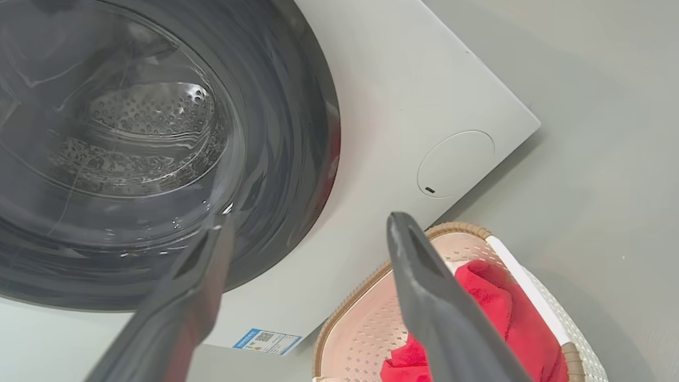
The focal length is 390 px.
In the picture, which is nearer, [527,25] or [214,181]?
[214,181]

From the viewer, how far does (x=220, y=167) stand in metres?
0.463

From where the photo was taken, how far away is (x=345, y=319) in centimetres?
49.4

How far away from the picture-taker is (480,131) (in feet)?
1.650

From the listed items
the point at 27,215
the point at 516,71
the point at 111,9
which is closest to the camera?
the point at 111,9

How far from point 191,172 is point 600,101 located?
0.519m

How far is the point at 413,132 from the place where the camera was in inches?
18.83

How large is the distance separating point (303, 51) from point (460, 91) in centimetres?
20.0

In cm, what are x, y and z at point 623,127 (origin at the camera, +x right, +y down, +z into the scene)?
(33.5, -7.5, 47.1)

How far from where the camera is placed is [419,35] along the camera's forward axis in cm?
41.5

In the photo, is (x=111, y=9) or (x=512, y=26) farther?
(x=512, y=26)

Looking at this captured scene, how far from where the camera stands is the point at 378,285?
1.577 ft

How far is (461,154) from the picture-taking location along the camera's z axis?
0.515 m

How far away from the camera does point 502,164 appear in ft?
1.917

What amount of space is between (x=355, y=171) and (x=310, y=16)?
18.4 cm

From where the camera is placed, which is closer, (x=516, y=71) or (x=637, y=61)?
(x=637, y=61)

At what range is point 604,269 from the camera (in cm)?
42.3

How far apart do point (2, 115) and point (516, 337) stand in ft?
1.866

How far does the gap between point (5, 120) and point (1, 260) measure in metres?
0.171

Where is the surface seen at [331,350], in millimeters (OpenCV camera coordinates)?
(-11, 210, 501)

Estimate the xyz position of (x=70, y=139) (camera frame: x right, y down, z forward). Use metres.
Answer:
(-0.300, -0.057, 0.425)

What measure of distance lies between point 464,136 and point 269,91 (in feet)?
0.834

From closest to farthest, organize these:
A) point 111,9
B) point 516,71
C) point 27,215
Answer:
point 111,9 < point 27,215 < point 516,71
